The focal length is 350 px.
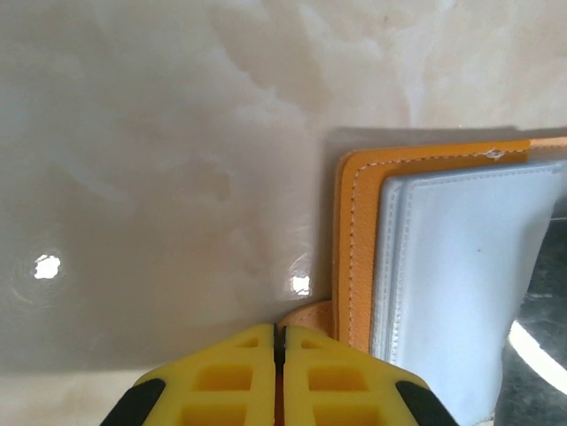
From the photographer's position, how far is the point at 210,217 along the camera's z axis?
0.081 meters

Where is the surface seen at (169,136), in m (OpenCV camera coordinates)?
(-0.022, -0.016, 0.072)

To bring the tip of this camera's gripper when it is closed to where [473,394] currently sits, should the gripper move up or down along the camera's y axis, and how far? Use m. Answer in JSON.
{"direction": "down", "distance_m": 0.027}

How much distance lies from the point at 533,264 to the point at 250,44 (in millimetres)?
104

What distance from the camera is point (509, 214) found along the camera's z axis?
0.096 meters

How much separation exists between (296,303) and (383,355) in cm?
3.0

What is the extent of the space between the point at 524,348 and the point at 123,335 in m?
0.126

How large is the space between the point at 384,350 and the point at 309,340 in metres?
0.032

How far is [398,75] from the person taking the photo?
0.081 m

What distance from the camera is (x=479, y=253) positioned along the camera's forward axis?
97 mm

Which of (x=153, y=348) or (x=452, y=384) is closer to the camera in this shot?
(x=153, y=348)

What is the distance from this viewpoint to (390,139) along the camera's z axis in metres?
0.087

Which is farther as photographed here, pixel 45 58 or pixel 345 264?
pixel 345 264

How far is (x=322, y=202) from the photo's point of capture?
0.288 feet

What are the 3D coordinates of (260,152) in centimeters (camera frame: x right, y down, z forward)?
(-0.4, -1.4, 7.8)

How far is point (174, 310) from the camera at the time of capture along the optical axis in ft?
0.285

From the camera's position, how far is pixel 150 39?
0.212 ft

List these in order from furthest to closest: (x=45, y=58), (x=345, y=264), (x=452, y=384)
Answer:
(x=452, y=384)
(x=345, y=264)
(x=45, y=58)

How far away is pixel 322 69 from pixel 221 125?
25 millimetres

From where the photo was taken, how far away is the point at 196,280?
0.086m

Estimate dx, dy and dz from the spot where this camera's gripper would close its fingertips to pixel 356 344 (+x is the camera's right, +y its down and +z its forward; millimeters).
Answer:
(21, 2, 4)

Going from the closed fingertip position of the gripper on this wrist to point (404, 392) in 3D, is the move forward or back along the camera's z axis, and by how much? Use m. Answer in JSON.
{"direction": "back", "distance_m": 0.035}

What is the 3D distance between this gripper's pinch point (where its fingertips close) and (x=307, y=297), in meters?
0.014

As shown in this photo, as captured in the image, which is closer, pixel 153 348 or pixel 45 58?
pixel 45 58

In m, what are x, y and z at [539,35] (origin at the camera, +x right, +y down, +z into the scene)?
(0.067, -0.046, 0.088)

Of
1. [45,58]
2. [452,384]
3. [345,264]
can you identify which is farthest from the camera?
[452,384]
